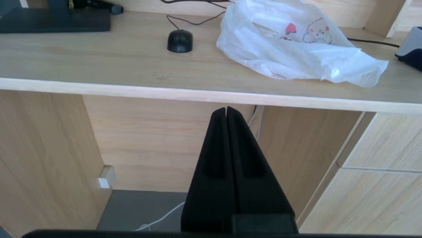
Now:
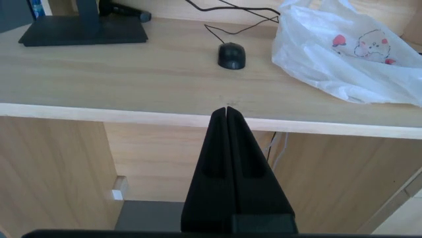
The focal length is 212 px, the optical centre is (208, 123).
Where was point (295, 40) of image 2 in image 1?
[231, 25]
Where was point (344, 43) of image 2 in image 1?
[295, 31]
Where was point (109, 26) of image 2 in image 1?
[79, 17]
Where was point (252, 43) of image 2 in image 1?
[211, 32]
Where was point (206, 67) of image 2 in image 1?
[154, 51]
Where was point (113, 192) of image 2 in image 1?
[99, 180]
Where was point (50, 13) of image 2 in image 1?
[26, 5]
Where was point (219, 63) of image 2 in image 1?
[167, 48]
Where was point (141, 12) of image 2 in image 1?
[113, 5]
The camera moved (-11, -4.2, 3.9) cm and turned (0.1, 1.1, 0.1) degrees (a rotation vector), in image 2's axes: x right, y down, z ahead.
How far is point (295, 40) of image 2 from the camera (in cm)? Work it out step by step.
In image 1: (231, 25)
Lens distortion: small
Without the rotation = (231, 25) rotated by (-0.1, -1.1, -0.1) degrees = (227, 26)
Disparity in x = 227 - 295 = -68 px
Pixels from centre = 227 - 208 = 19 px
Depth = (focal length * move right - pixels from centre * move ahead) / disparity = (212 * (-11) - 19 * 3.9) / (-68) = (-2332 - 74.1) / (-68) = -2406.1 / (-68) = 35.4 cm
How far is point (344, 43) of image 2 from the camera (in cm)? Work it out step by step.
In image 1: (295, 31)
Lens distortion: small
Without the rotation = (295, 31) rotated by (-0.1, -1.1, -0.1) degrees = (290, 32)
Disparity in x = 290 - 344 = -54 px
Pixels from centre = 290 - 208 = 82 px
Depth = (focal length * move right - pixels from centre * move ahead) / disparity = (212 * (-11) - 82 * 3.9) / (-54) = (-2332 - 319.8) / (-54) = -2651.8 / (-54) = 49.1 cm
